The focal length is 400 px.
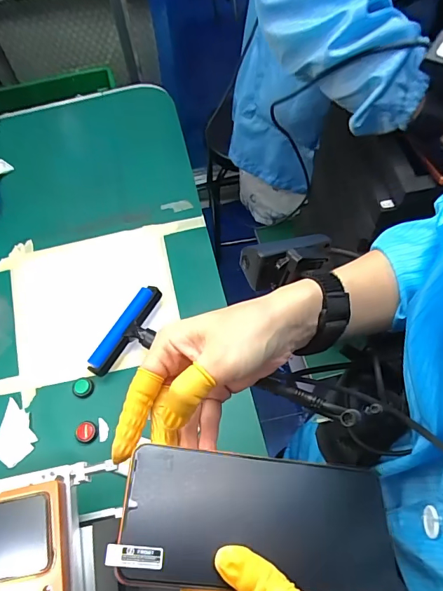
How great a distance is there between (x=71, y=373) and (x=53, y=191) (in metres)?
0.38

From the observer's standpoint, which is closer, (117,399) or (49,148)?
(117,399)

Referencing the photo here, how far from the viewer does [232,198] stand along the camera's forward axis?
61.83 inches

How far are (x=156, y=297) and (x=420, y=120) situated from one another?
398mm

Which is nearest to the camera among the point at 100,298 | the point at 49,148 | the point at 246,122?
the point at 100,298

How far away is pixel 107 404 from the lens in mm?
575

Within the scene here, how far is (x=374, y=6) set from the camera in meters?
0.43

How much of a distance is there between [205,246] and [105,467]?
16.25 inches

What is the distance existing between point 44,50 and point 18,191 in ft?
1.68

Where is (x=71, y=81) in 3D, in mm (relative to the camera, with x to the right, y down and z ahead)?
(-384, -534, 1082)

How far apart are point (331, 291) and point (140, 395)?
152 millimetres

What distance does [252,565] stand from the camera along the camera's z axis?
0.20 metres

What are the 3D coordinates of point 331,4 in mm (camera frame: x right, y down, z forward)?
(104, -275, 433)

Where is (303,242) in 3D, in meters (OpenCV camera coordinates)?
(0.064, -0.039, 0.332)

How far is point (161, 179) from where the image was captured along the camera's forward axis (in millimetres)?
792

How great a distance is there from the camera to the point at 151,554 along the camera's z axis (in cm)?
20.0

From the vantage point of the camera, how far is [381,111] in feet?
1.52

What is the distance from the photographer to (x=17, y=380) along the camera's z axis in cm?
59.4

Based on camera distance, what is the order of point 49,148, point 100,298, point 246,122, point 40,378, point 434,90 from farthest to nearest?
point 49,148 > point 246,122 > point 100,298 > point 40,378 > point 434,90

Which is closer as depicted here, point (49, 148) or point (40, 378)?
point (40, 378)

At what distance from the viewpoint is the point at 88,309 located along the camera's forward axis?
0.67 meters

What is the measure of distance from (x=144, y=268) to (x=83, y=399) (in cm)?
24.6

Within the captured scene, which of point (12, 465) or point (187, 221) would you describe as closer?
point (12, 465)
